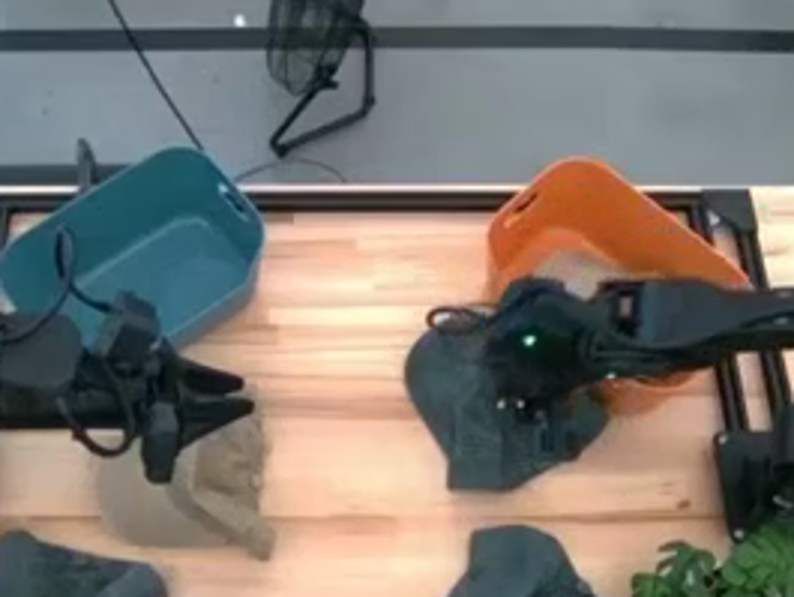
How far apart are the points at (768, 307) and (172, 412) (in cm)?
46.4
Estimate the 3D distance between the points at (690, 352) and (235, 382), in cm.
37.9
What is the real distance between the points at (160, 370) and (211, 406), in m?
0.071
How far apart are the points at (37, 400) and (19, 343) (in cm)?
5.0
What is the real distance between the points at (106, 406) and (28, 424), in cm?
6.1
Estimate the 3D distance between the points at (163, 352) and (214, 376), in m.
0.048
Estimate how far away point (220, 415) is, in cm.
78.5
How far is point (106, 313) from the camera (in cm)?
77.6
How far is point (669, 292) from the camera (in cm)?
77.9
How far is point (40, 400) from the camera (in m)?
0.700
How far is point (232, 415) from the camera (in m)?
0.793
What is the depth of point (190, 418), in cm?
77.7
